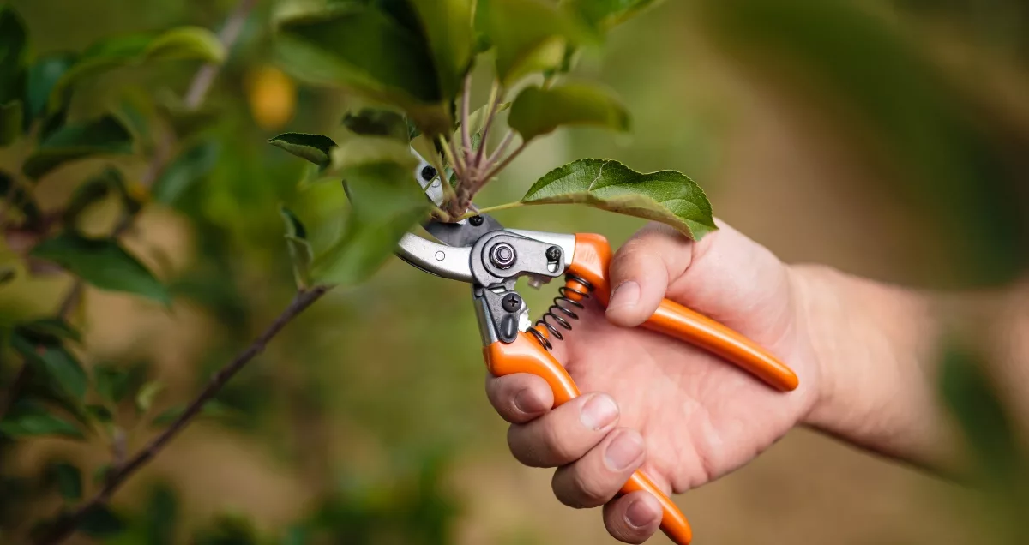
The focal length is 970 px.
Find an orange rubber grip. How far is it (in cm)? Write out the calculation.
Location: (683, 320)
Endpoints: (574, 254), (797, 386)
Apparent size = √((797 − 574)² + (386 − 254)²) = 259 px
Actual size ≈ 11.6 cm
Depth = focal length × actual size / apparent size = 970 × 11.6 / 259 = 43.4 cm
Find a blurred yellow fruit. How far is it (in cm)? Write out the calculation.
Location: (271, 97)
Endpoints: (263, 66), (278, 128)
Apparent size = √((278 − 263)² + (128 − 66)²) = 64 px
Actual size ≈ 4.4 cm
Depth = focal length × actual size / apparent size = 970 × 4.4 / 64 = 66.7 cm
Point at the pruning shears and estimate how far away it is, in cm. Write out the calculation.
Location: (585, 281)
Endpoints: (424, 225), (791, 389)
Apparent size = √((791 − 424)² + (389 − 225)²) = 402 px
Actual size ≈ 16.7 cm
Depth = focal length × actual size / apparent size = 970 × 16.7 / 402 = 40.3 cm
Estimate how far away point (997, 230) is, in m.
0.176
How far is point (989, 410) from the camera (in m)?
0.180
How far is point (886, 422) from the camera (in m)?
0.535
